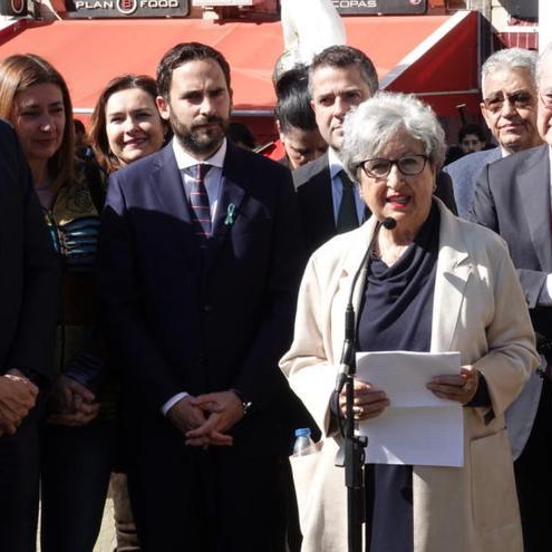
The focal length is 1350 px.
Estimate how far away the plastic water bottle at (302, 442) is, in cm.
437.5
